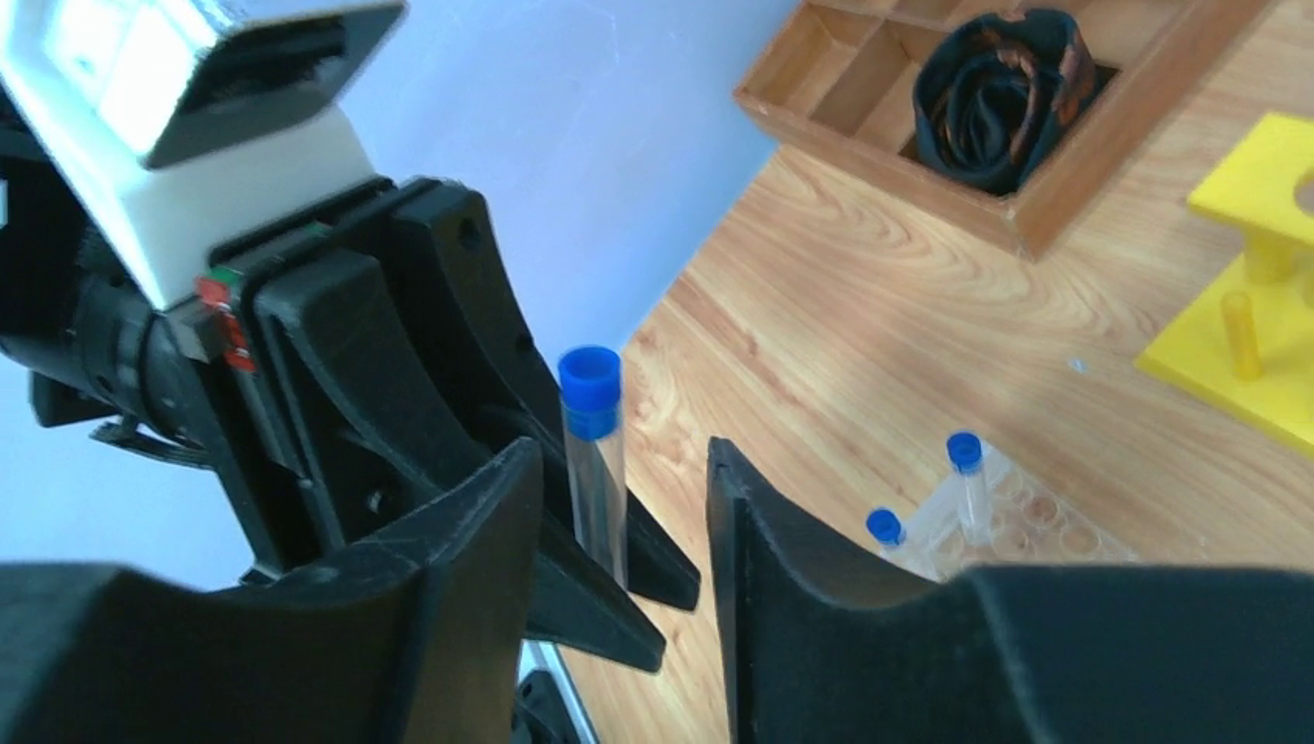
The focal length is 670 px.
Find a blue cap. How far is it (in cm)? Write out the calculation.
Pixel: (591, 363)
Edge pixels: (589, 346), (589, 440)
Apparent size = 440 - 346 = 94 px
Physical size ~ 2.1 cm
Distance = focal length * physical size / apparent size = 670 * 2.1 / 94 = 15.0 cm
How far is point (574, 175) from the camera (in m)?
0.52
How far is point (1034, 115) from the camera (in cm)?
32.2
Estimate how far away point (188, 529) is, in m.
0.54
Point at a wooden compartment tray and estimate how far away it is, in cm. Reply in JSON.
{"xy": [791, 93], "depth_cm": 52.7}
